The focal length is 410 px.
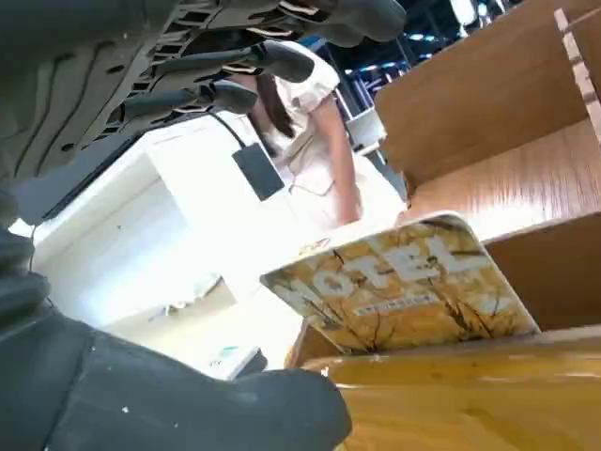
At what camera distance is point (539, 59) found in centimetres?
19.3

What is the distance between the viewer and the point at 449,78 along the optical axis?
8.40 inches

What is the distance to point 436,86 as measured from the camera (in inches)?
8.57

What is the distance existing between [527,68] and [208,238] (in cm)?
40.4

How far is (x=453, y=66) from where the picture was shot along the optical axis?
8.28 inches

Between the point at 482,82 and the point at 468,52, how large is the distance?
1.7cm

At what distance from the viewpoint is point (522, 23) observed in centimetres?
19.0

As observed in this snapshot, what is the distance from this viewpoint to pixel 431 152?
9.23 inches

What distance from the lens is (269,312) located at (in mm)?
434

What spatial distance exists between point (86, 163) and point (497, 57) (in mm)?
551

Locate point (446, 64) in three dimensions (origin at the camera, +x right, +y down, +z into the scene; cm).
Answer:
(7.7, -8.5, 21.1)

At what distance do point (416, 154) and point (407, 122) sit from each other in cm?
2.0

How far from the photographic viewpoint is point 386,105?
23.3 centimetres

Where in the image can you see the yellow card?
[401,282]

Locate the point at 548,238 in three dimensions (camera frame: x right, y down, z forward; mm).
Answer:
(63, 3, 100)
